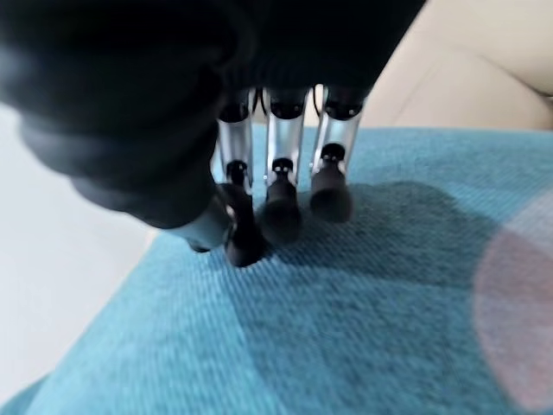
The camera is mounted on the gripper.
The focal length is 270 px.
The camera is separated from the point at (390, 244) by 4.7 inches.
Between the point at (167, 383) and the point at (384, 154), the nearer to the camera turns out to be the point at (167, 383).
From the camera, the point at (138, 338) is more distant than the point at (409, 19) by 1.7 inches.
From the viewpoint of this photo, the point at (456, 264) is 4.2 inches away.
